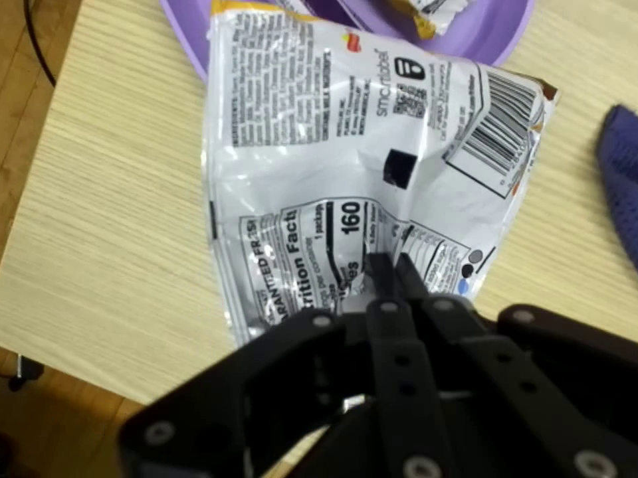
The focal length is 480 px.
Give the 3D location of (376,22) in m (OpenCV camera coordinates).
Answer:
(0.033, -0.125, 0.280)

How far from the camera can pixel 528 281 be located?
32.0cm

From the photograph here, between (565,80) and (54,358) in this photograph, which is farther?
(54,358)

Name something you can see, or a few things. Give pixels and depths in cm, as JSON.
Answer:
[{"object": "white-backed snack bag", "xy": [369, 166], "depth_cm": 15.6}]

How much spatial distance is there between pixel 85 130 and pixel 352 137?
0.214m

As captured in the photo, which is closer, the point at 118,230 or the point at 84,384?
the point at 118,230

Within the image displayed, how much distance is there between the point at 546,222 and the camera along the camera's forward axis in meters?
0.311

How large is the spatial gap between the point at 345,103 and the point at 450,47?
166 mm

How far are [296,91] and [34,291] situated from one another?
26.5 centimetres

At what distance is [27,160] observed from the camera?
101.8 cm

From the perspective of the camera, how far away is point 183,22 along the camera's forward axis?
25.8 cm

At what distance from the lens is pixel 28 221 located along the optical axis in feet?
1.013

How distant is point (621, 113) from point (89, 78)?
31.7 cm

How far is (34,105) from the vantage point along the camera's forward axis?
99.3 cm

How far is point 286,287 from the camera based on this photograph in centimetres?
16.4

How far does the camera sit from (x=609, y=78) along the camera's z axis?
0.291 metres

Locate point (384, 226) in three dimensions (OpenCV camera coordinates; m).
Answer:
(0.021, -0.004, 0.160)

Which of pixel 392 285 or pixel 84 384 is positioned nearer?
pixel 392 285
